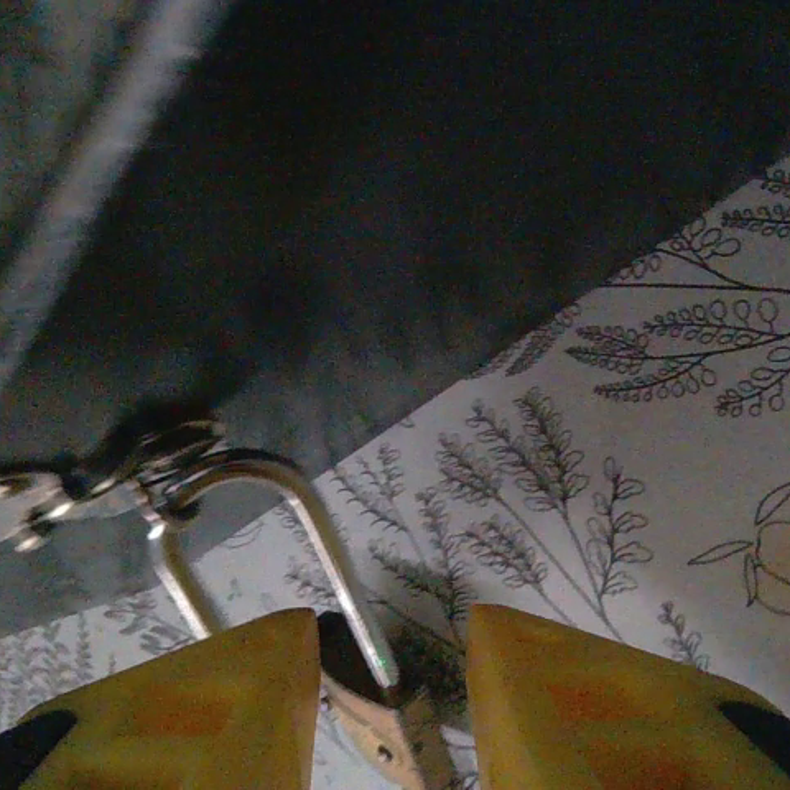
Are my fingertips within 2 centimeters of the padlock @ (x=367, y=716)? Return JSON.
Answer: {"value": false}
